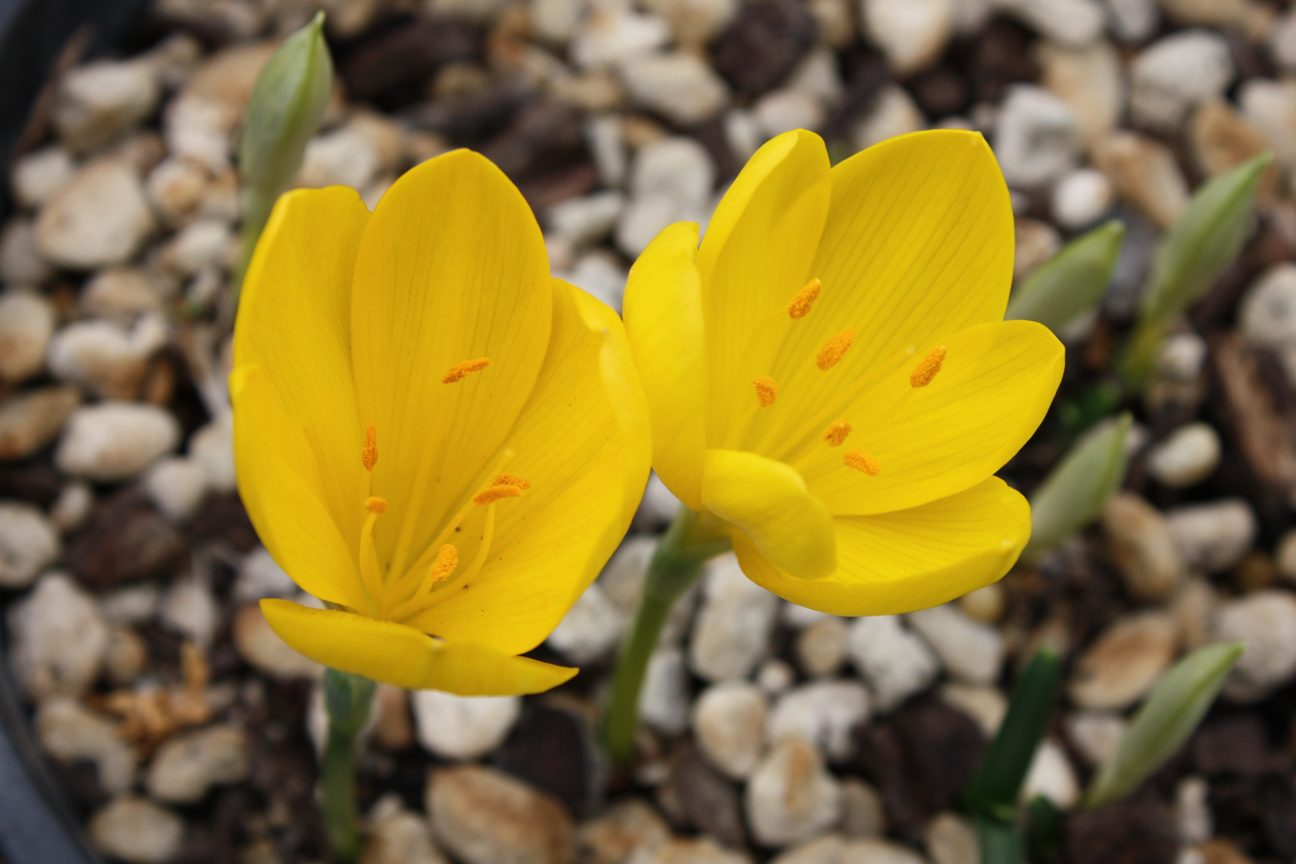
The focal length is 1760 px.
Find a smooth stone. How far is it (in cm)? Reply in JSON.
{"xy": [56, 639], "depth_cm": 18.2}
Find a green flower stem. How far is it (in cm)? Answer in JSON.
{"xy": [653, 614], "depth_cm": 15.8}
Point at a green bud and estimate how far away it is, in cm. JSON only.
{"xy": [280, 123], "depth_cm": 17.6}
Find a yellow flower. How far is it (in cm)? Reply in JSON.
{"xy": [429, 430], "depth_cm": 14.8}
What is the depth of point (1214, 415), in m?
0.222
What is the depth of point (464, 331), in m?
0.145
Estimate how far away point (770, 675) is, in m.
0.193
